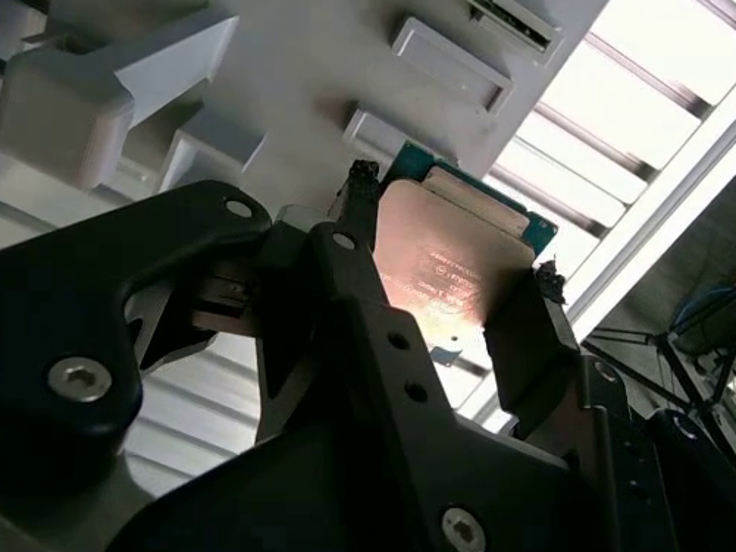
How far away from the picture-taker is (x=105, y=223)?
9.0 cm

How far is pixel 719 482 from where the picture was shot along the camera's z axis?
3.65 inches

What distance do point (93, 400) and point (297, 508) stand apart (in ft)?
0.082

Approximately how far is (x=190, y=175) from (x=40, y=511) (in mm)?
269

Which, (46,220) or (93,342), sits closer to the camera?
(93,342)

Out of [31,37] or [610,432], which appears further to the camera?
[31,37]

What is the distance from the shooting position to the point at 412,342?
8.7 cm

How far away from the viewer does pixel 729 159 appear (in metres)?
0.296

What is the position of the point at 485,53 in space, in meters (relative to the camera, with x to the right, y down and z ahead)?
(0.055, -0.104, 0.271)

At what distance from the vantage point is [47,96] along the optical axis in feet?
0.506

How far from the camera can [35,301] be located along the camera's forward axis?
0.235ft

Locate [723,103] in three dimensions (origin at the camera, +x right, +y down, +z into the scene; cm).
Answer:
(17.8, -8.7, 28.2)

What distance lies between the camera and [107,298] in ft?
0.253

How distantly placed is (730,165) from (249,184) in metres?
0.256

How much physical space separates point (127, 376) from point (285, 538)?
0.026 m

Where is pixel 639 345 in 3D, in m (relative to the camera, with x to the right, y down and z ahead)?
(0.615, 0.158, 1.279)

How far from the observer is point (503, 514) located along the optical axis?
6.6cm

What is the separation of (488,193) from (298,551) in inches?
3.90

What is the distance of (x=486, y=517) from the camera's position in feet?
0.211

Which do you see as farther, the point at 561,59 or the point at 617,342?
the point at 617,342

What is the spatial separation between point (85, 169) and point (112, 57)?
3.7cm

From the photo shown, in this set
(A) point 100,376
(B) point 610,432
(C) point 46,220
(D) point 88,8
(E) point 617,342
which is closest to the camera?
(A) point 100,376

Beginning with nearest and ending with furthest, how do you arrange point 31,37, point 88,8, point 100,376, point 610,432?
point 100,376
point 610,432
point 31,37
point 88,8
